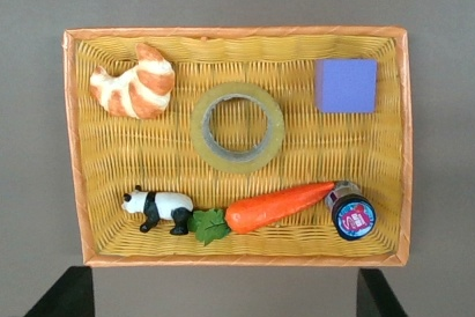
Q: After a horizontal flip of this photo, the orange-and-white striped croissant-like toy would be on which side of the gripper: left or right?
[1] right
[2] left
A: 1
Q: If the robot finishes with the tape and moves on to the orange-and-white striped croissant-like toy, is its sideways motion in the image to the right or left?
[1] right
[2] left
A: 2
